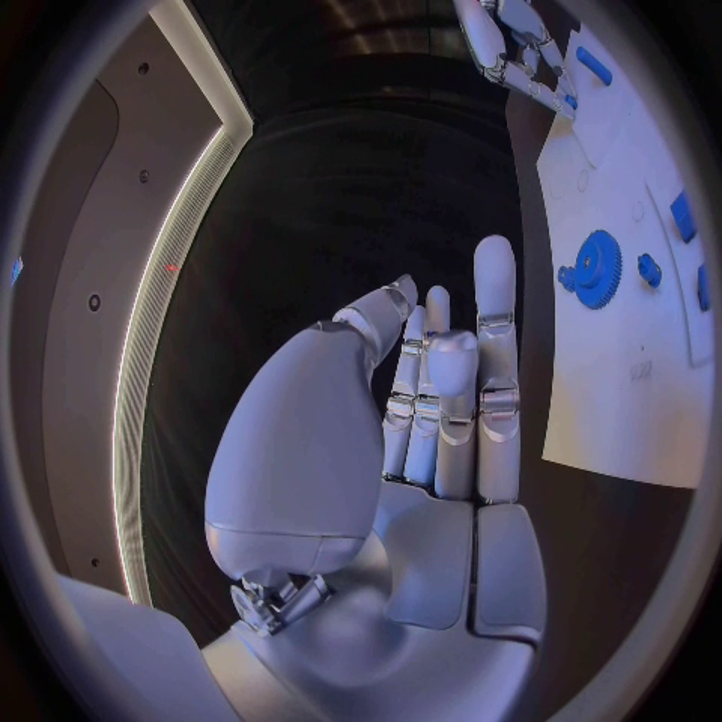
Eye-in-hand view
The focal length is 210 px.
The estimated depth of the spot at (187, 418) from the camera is 78.3 cm.
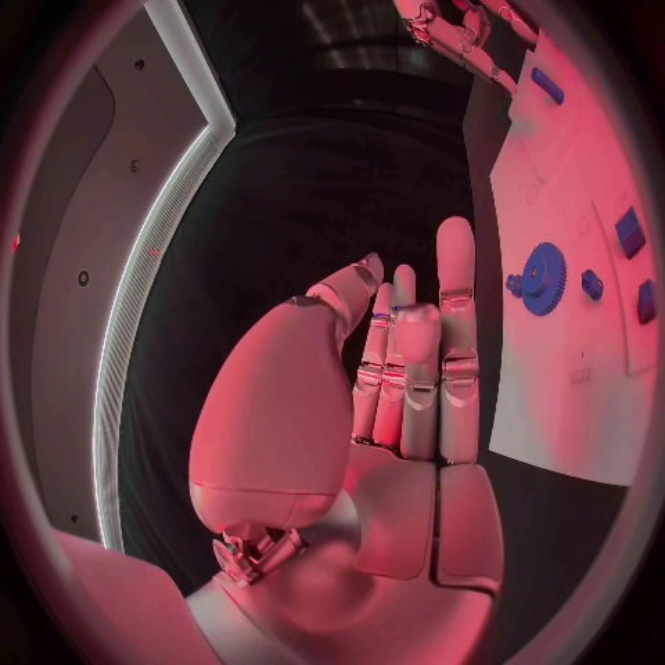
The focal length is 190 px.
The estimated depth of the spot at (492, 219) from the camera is 24.5 cm.
